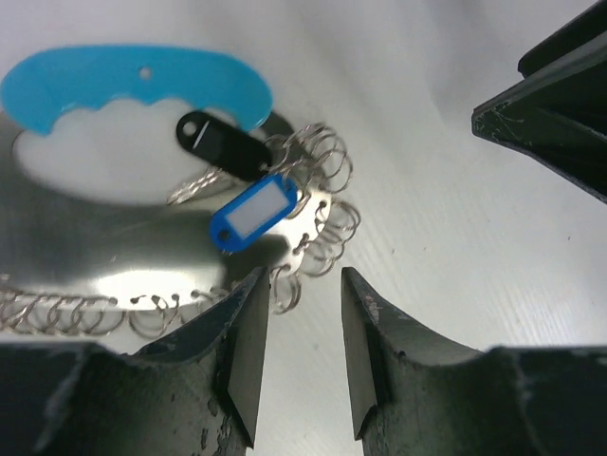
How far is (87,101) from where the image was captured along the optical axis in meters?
0.165

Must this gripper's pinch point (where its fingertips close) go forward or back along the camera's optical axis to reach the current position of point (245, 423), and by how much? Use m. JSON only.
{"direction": "back", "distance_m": 0.053}

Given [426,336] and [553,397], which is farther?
[426,336]

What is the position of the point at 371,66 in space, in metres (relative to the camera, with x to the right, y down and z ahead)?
(0.033, -0.085, 0.196)

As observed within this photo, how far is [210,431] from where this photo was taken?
2.63 inches

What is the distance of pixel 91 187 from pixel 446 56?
19.7 centimetres

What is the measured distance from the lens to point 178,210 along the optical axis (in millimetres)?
182

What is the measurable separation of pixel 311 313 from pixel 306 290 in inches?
0.56

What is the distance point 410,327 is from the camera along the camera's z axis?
0.285 feet

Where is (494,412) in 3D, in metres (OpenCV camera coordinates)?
(0.017, 0.017, 0.034)

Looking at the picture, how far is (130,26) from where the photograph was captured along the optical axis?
0.548 ft

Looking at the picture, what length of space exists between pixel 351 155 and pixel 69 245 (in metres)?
0.146

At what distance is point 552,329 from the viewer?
251 millimetres

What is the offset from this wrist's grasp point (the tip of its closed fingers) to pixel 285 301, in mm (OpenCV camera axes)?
(-11, 21, 52)

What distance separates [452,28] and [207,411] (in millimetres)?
223

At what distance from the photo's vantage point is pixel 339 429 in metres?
0.221

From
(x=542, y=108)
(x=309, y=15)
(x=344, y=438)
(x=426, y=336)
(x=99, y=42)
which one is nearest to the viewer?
(x=426, y=336)

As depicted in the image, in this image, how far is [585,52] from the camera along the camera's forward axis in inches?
4.47

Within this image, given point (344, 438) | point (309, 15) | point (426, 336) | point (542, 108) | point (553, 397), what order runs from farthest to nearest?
point (344, 438), point (309, 15), point (542, 108), point (426, 336), point (553, 397)

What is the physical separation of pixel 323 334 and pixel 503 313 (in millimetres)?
121

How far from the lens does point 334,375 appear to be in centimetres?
21.5

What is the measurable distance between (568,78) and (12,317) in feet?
0.810

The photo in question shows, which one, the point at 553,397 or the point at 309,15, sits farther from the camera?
the point at 309,15

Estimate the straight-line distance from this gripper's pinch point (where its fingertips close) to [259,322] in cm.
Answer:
3.2

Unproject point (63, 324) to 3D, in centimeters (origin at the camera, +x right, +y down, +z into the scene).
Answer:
(-11.9, 4.7, 17.7)

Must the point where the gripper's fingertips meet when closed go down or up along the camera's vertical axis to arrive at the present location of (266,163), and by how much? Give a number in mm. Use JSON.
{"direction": "up", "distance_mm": 51}
